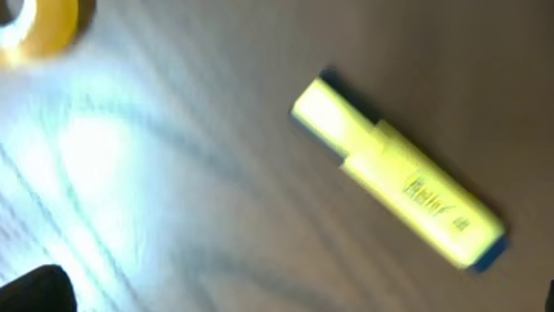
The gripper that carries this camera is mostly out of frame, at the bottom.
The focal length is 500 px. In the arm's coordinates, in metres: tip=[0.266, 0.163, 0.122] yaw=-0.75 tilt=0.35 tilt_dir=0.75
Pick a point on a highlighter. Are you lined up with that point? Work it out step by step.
Highlighter: pixel (384, 163)
Going straight down, the gripper lands at: (300, 173)
Gap right in the image ≈ 0.036 m
Gap up in the image ≈ 0.007 m
Image right, in the arm's axes = (cos(yaw), sin(yaw)) = (cos(-0.75), sin(-0.75)) = (0.732, -0.682)
Image up, in the arm's axes = (-sin(yaw), cos(yaw)) = (0.682, 0.732)
Move = gap right × image right + gap up × image up = 0.036 × (0.732, -0.682) + 0.007 × (0.682, 0.732) = (0.031, -0.019) m
Goal = tip + move = (0.266, 0.163) + (0.031, -0.019) = (0.297, 0.144) m
Distance to move = √(0.031² + (-0.019)²) = 0.036 m
Lined up (within 0.02 m)? 0.036 ≥ 0.02, so no
